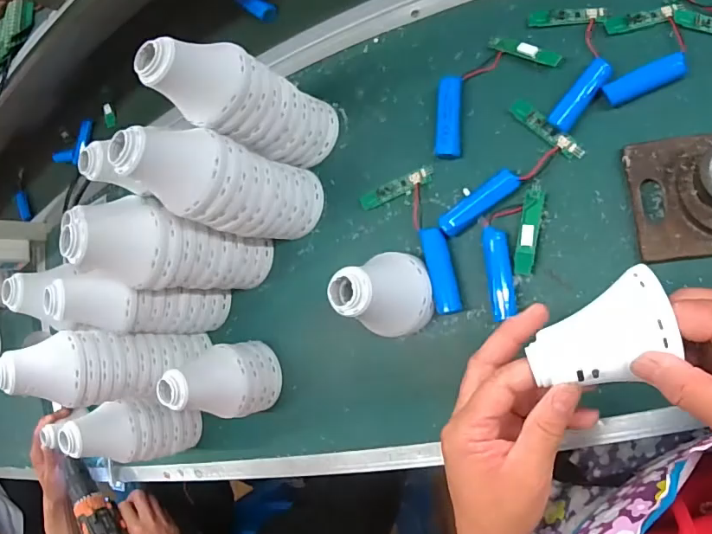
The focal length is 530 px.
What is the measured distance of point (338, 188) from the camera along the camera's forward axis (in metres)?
0.466

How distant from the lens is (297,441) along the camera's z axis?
474 mm

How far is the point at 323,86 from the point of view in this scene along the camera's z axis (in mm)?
482

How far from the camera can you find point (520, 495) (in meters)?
0.234

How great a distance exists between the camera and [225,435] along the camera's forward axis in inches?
20.53

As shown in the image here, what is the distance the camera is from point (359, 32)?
46.5cm

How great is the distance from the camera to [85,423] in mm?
429

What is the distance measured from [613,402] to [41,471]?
717 millimetres

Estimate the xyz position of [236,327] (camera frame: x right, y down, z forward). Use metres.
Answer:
(-0.119, 0.056, 0.516)

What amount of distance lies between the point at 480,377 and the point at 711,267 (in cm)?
19.0

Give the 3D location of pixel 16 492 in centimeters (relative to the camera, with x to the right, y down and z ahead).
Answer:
(-98.2, 55.4, 115.8)

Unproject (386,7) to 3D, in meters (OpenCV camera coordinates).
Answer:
(0.017, -0.240, 0.450)

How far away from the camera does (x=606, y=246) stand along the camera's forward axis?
0.348 metres

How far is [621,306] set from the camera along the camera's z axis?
235mm
